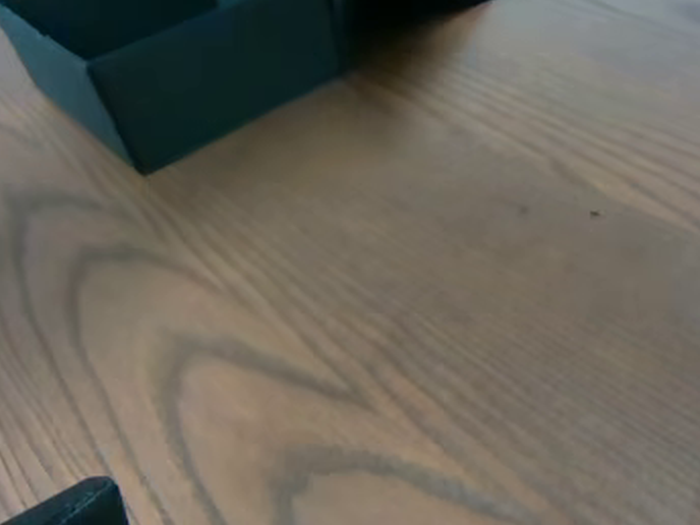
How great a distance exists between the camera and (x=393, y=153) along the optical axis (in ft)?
1.391

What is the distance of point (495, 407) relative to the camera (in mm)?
268

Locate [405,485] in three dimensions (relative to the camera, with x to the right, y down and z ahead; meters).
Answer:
(0.022, 0.086, 0.251)

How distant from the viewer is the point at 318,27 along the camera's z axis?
49.2 cm

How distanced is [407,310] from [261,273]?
0.088m

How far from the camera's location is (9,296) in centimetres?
39.3

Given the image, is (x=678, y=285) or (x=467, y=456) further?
(x=678, y=285)

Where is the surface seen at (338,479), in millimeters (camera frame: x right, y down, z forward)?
(-4, 85, 260)

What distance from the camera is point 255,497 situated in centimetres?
26.3

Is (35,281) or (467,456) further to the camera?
(35,281)

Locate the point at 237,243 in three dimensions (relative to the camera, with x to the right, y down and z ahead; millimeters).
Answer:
(-62, -11, 388)

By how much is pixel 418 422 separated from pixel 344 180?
0.186 metres

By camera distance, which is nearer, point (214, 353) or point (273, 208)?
point (214, 353)

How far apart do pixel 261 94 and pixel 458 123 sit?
0.147 m

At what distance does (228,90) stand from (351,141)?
0.095 m

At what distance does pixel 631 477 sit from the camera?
0.758 feet

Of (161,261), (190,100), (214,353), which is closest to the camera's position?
(214,353)

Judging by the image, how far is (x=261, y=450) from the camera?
0.279 meters

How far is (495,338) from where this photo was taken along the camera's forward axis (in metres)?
0.295

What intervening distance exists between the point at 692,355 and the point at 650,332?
0.021 m

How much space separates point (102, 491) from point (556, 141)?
14.26 inches

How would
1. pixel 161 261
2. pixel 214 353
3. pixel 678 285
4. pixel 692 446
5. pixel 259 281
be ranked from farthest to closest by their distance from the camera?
pixel 161 261 > pixel 259 281 > pixel 214 353 > pixel 678 285 > pixel 692 446

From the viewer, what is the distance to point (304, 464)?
0.269 meters
